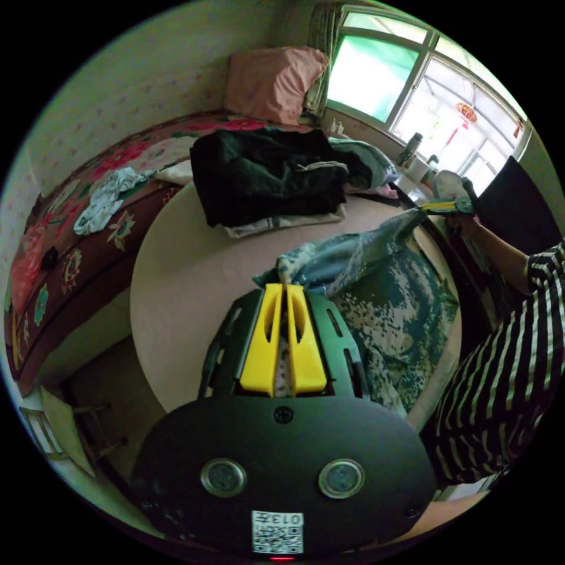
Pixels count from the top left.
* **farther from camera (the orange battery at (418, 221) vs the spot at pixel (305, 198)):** No orange battery in view
